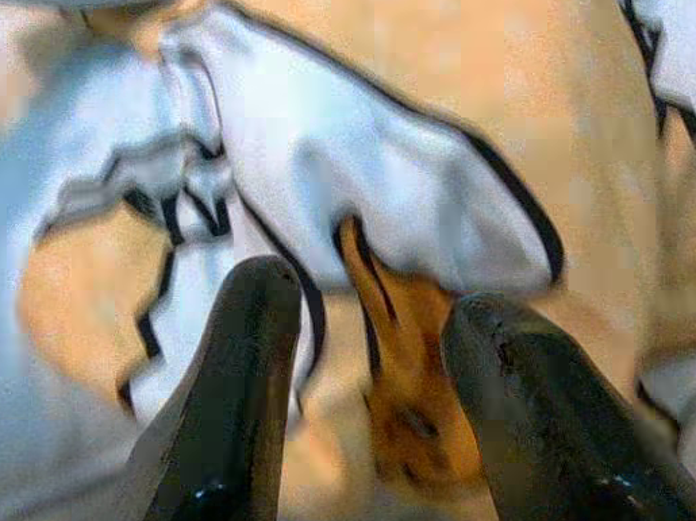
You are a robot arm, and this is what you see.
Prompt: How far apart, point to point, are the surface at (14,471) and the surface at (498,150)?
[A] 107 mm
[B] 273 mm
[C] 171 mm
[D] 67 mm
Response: B

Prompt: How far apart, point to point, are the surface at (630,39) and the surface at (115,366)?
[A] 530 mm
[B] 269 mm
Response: B

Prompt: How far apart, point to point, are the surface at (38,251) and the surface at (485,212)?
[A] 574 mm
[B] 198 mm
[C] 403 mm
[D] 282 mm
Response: B

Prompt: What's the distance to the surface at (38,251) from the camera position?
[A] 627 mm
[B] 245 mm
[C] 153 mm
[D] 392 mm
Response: B

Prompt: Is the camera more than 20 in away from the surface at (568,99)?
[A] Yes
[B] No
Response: B

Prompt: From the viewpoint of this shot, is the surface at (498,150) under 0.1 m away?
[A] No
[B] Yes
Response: A

